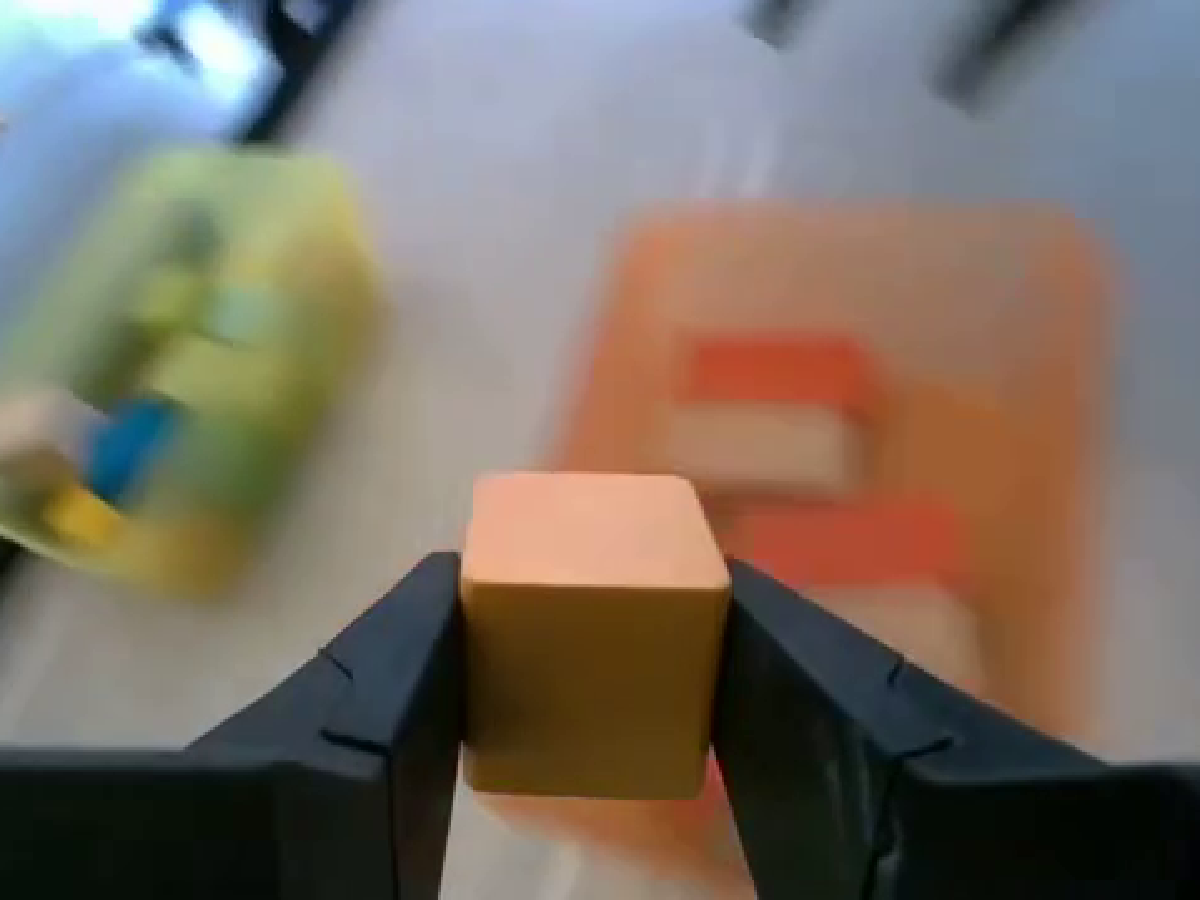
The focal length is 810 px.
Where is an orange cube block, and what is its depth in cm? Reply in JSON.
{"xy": [592, 627], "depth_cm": 8.8}
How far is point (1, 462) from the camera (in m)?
0.318
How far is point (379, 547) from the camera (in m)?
0.309
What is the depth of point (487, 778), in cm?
9.6
